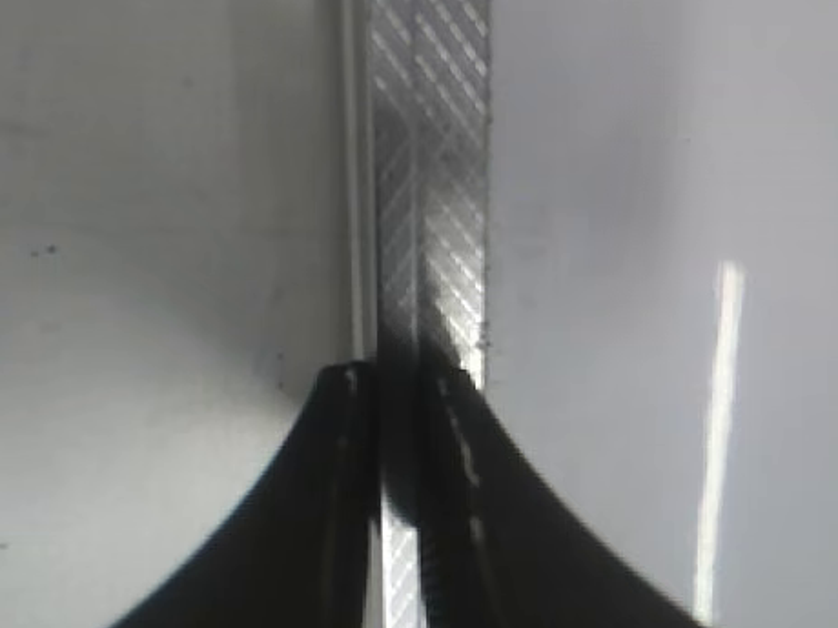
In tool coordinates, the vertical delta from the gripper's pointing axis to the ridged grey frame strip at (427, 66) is 53 millimetres up.
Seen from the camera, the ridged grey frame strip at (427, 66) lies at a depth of 103 millimetres.
